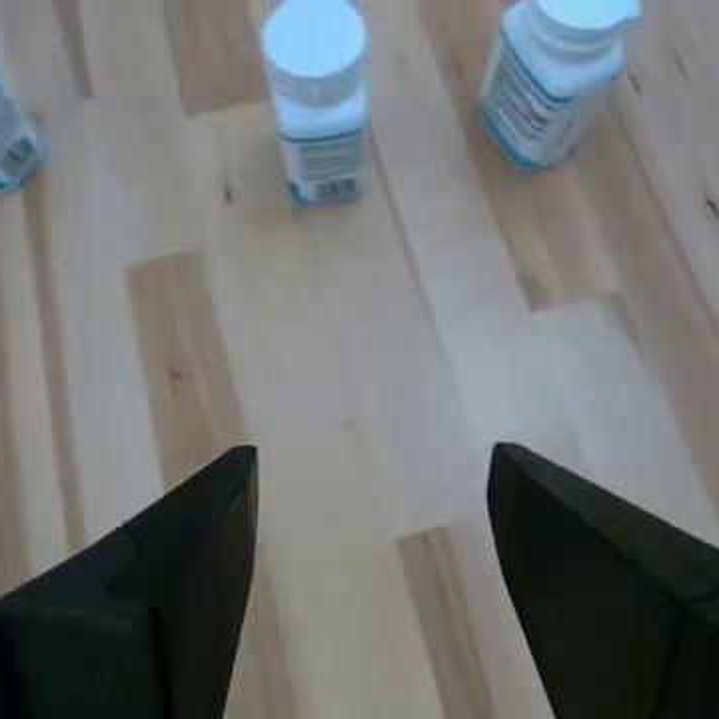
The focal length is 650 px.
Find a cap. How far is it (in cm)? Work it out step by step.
Pixel: (314, 38)
Edge pixels: (264, 51), (366, 51)
Size in the image = 366 − 264 = 102 px
Real size ≈ 3.8 cm
Depth = focal length × real size ÷ size in the image = 650 × 3.8 ÷ 102 = 24.2 cm
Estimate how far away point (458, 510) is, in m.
0.269
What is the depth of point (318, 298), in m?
0.300
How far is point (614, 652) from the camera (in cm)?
6.9
